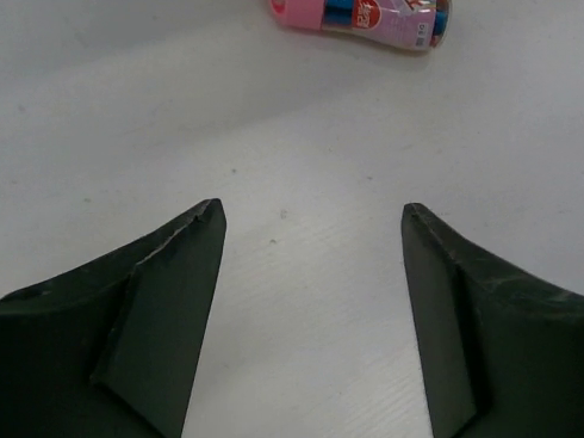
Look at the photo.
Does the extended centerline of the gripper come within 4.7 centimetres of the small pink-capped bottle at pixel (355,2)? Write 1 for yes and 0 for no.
0

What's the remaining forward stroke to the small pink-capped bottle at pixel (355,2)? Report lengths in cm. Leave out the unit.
22.2

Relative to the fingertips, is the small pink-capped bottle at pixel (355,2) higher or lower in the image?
higher

